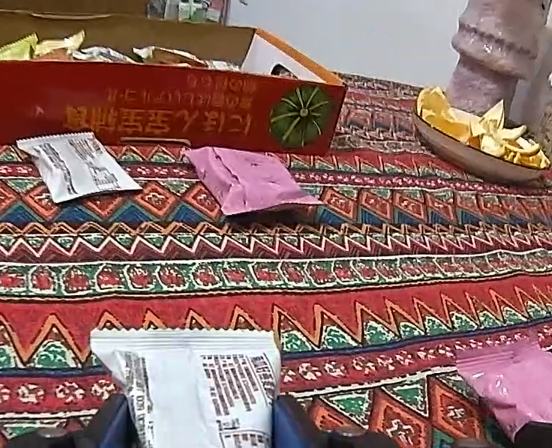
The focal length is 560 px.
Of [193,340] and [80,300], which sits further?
[80,300]

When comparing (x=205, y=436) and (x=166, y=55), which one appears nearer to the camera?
(x=205, y=436)

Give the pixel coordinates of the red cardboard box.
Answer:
[144,103]

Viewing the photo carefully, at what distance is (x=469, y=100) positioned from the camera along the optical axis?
30.63 inches

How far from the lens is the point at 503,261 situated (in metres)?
0.404

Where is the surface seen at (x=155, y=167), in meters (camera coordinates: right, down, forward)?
(-0.087, -0.042, 0.402)

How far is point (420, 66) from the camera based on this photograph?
111.5 centimetres

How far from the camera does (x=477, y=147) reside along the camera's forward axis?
0.577 m

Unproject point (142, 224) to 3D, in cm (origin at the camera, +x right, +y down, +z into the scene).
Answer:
(-7.9, 0.0, 32.9)

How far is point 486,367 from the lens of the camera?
245mm

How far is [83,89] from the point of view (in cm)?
38.3

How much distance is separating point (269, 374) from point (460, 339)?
0.625ft

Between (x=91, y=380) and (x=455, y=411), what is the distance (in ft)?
0.560

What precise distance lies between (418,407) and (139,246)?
174mm

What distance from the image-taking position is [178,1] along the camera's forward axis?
1907 millimetres

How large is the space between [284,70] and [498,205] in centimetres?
25.4

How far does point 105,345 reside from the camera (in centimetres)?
15.5

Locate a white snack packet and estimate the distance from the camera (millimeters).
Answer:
(200, 432), 128 millimeters

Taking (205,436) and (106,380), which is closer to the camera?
(205,436)
